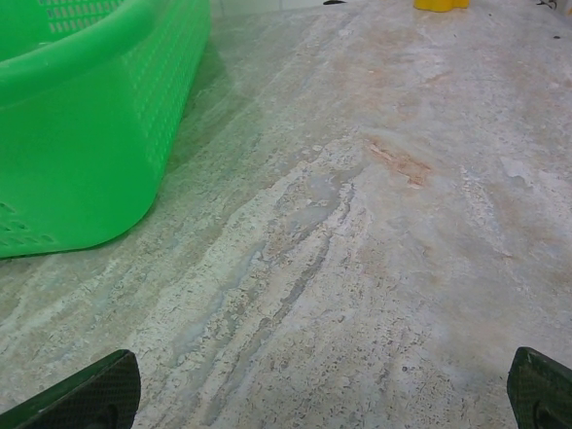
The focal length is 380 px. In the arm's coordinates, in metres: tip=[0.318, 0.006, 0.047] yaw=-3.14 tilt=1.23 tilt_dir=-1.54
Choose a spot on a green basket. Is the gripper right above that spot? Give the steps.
Green basket: at (61, 57)
Where the gripper would land: (333, 423)
Offset right in the image ≈ -0.071 m
Offset up in the image ≈ 0.070 m
Image right, in the arm's axes = (cos(yaw), sin(yaw)) = (cos(-3.14), sin(-3.14)) = (-1.000, -0.002)
Image up, in the arm's axes = (-sin(yaw), cos(yaw)) = (0.002, -1.000)
Move = offset right * image right + offset up * image up = -0.071 * (-1.000, -0.002) + 0.070 * (0.002, -1.000) = (0.071, -0.070) m
Target = tip + move = (0.318, 0.006) + (0.071, -0.070) = (0.389, -0.064) m
Length of the move = sqrt(0.071^2 + (-0.070)^2) = 0.100 m
Lined up (within 0.02 m)? 0.100 >= 0.02, so no
